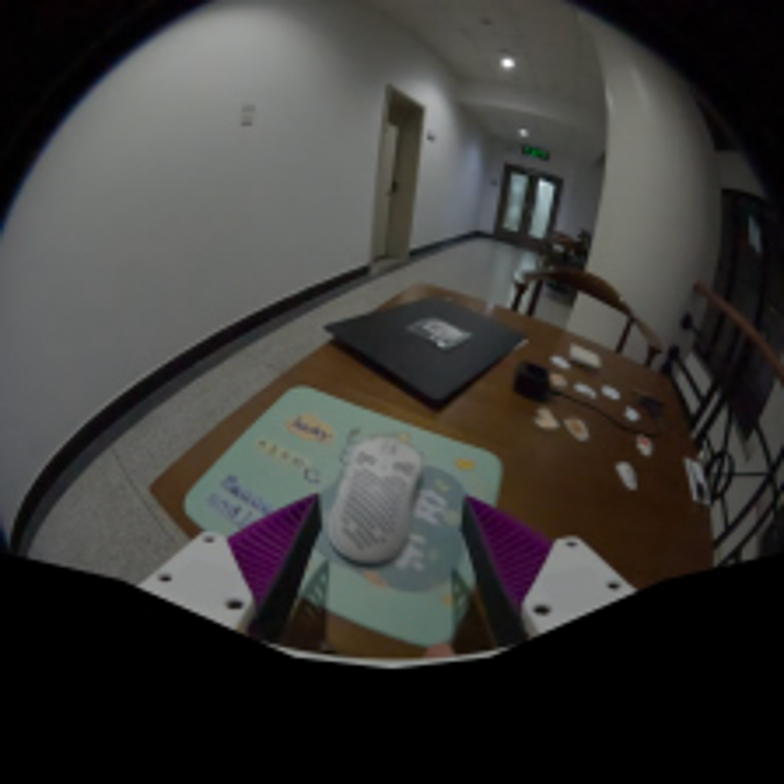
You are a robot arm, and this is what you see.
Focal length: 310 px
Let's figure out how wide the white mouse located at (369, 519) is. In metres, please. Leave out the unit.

0.056

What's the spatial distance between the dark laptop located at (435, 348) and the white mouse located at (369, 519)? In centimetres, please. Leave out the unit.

30.4

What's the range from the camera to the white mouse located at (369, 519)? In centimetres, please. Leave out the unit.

21.8

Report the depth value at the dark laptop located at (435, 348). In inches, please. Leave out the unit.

18.1

